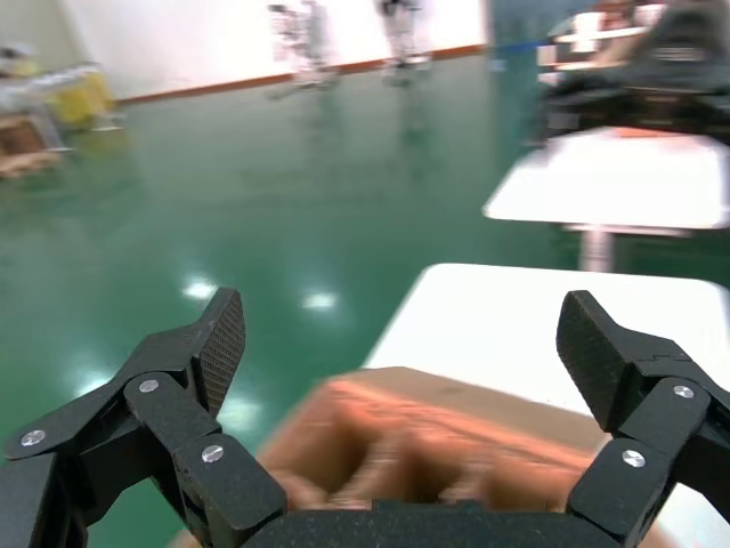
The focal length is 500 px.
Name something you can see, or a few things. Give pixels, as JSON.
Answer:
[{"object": "white table", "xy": [507, 331]}]

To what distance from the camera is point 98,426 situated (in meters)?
0.10

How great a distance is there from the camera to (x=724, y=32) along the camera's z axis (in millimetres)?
299

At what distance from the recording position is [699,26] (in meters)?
0.30

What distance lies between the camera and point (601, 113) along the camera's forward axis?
299 mm

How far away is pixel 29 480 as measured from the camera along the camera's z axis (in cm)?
8.2
